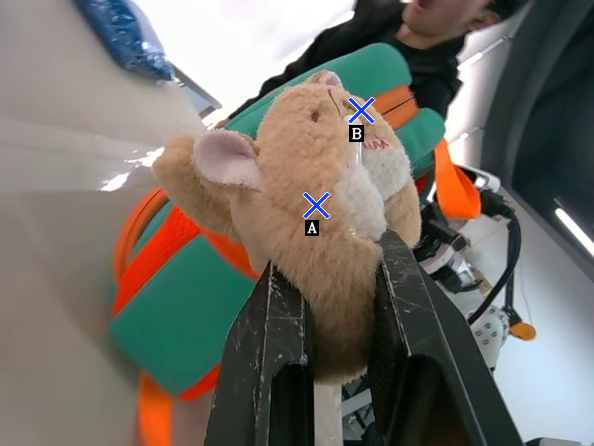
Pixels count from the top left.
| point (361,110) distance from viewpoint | 10.2 centimetres |
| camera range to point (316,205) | 7.3 centimetres |
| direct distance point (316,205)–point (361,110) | 4.3 centimetres |
